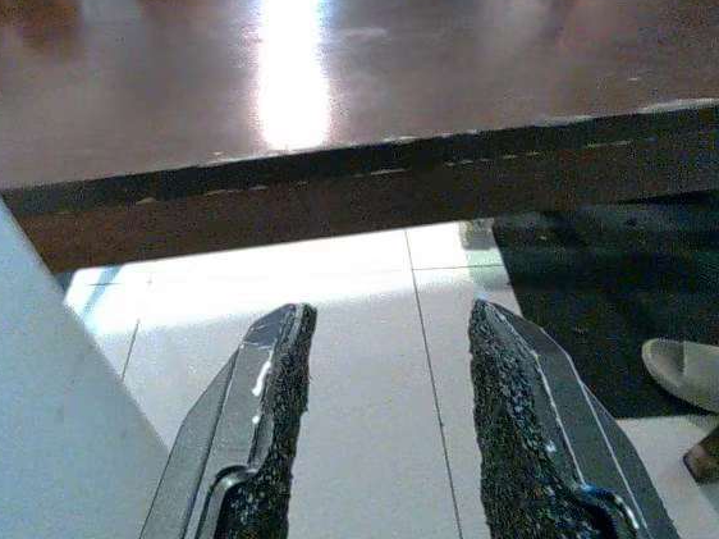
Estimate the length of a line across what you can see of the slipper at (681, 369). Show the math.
Actual size ~ 9.0 cm
Edges: (678, 397), (684, 342)
Size in pixels = sqrt((684 - 678)**2 + (397 - 342)**2) = 55 px
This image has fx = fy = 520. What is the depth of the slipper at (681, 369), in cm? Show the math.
Depth = focal length * actual size / size in pixels = 520 * 9.0 / 55 = 85.1 cm
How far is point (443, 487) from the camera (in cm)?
77.0
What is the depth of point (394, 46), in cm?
27.4
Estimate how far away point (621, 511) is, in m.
0.06
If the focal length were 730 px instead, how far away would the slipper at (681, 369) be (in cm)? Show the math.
Depth = focal length * actual size / size in pixels = 730 * 9.0 / 55 = 119.5 cm
